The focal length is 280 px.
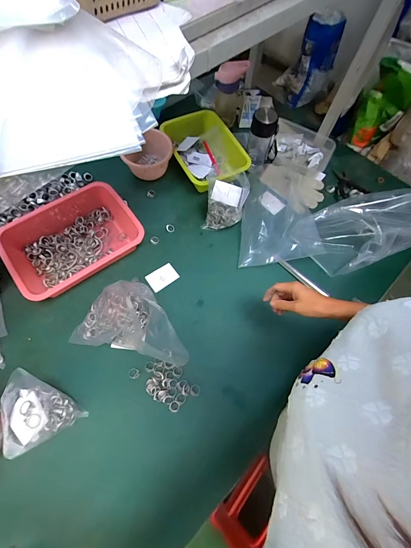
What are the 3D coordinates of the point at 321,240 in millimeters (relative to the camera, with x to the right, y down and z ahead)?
(325, -95, 775)

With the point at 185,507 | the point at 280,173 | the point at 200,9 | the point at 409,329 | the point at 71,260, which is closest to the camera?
the point at 409,329

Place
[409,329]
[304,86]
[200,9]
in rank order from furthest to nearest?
[304,86] → [200,9] → [409,329]

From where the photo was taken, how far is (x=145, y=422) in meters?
0.589

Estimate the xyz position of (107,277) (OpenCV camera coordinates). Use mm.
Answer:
(-248, 10, 703)

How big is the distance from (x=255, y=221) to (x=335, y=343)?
0.501 meters

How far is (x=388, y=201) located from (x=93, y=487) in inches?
38.09

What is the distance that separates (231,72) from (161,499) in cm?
107.5

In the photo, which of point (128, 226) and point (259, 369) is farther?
point (128, 226)

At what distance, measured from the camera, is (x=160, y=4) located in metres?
0.359

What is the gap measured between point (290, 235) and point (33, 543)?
84.8 centimetres

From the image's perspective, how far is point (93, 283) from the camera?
69.6 centimetres

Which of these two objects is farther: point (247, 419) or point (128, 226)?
point (128, 226)

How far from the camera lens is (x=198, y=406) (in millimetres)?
600

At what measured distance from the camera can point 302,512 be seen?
0.209 metres

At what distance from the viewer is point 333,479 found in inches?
7.80

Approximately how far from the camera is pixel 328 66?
2.041 metres

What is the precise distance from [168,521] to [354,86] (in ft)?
3.620

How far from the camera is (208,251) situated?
76.0 centimetres

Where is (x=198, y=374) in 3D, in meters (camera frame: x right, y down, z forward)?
(-0.016, 0.222, 0.615)

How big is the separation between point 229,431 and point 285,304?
0.302 meters

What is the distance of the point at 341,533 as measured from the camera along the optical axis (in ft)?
0.562

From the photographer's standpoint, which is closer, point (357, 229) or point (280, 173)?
point (357, 229)
